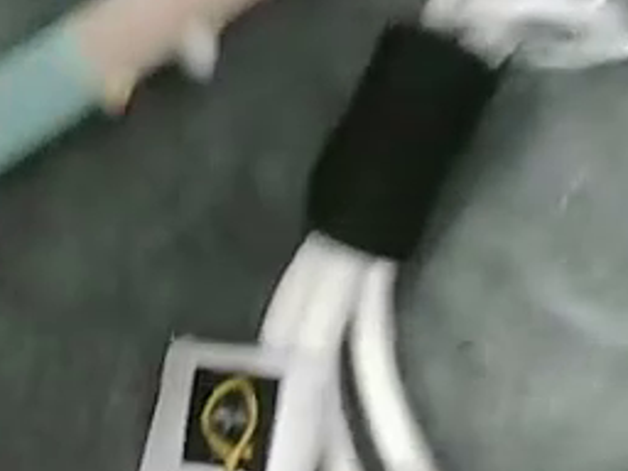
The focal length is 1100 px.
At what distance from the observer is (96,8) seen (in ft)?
0.602

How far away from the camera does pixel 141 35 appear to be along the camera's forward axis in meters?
0.182

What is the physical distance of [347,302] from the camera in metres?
0.172

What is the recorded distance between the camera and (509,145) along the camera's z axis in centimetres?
17.8

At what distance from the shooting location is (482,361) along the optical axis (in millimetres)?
171

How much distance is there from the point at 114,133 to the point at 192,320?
0.035 metres

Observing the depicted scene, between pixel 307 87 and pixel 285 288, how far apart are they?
35 mm

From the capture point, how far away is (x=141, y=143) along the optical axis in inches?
7.37

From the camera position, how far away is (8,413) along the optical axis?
179 mm

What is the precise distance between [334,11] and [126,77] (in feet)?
0.118

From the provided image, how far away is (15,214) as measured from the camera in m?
0.187

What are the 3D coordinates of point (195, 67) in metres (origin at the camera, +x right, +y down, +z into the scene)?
(-0.020, -0.028, 0.187)

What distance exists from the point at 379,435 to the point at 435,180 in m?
0.041

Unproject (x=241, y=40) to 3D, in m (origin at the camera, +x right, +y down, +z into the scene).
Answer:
(-0.012, -0.032, 0.189)

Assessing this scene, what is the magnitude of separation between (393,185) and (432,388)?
0.032m

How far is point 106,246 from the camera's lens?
184mm

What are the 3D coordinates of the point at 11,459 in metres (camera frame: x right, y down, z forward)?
(-0.049, 0.036, 0.177)

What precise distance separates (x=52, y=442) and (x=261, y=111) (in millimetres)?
64
